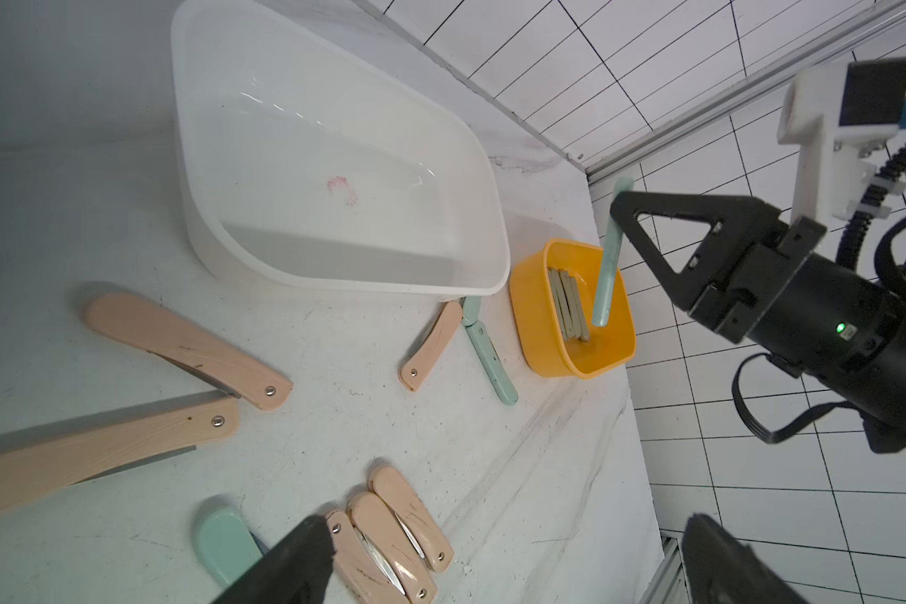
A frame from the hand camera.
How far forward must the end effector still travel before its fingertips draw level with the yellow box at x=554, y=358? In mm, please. about 295 mm
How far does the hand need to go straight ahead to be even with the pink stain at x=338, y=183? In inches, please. about 9.9 in
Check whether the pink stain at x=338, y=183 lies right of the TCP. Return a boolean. false
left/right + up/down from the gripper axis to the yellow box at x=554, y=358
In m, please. right: 0.064 m, down: 0.133 m
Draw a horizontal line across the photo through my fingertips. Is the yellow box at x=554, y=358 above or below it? above
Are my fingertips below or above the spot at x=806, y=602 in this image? above
